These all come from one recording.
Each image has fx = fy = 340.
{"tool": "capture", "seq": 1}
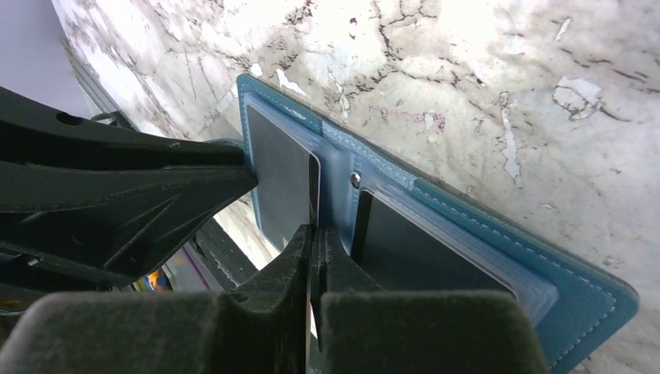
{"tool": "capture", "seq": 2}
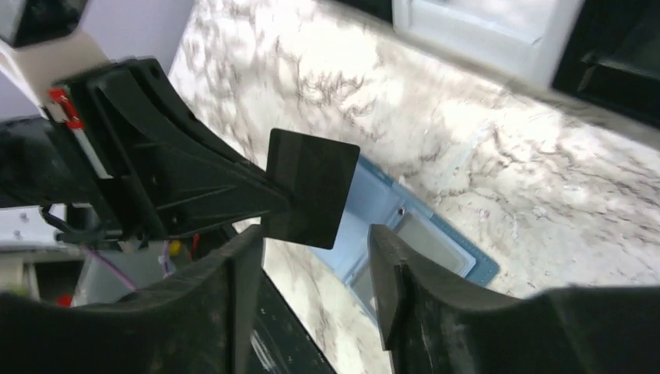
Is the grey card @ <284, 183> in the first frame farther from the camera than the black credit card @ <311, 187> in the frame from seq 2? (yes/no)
no
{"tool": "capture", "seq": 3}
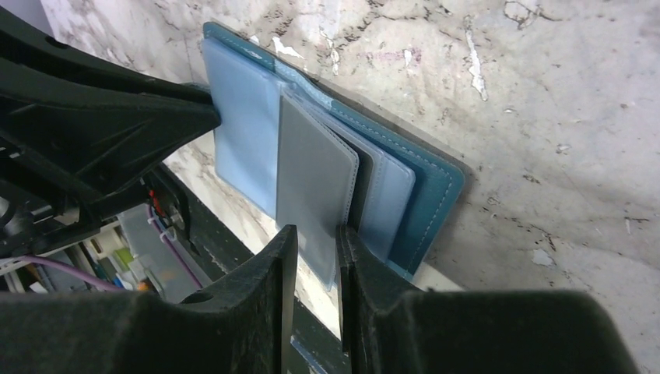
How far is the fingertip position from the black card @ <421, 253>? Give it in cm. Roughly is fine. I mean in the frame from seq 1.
6 cm
